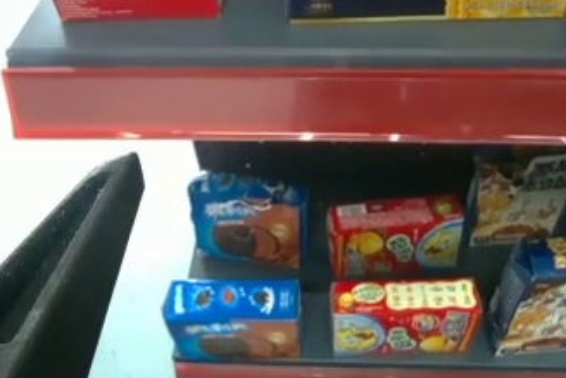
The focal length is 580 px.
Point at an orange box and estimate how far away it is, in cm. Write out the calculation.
Location: (396, 316)
Edges: (334, 319), (480, 315)
Size in pixels = sqrt((480 - 334)**2 + (319 - 315)**2) = 146 px
Real size ~ 14.6 cm
Distance = focal length * real size / size in pixels = 580 * 14.6 / 146 = 58.0 cm
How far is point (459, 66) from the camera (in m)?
0.31
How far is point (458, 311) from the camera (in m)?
0.57
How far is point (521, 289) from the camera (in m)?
0.53
